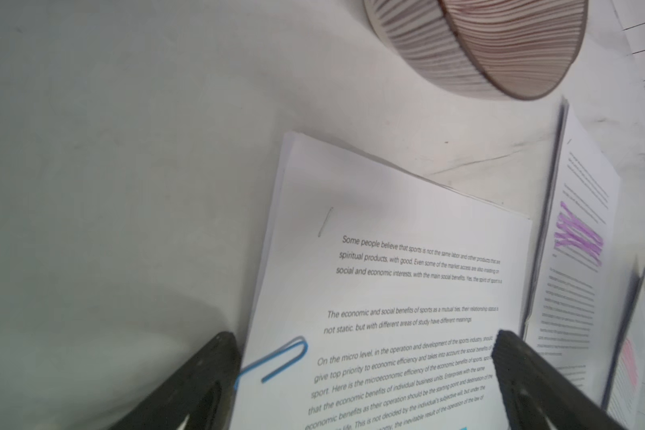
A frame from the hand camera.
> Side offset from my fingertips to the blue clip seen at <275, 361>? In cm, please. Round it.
left by 3
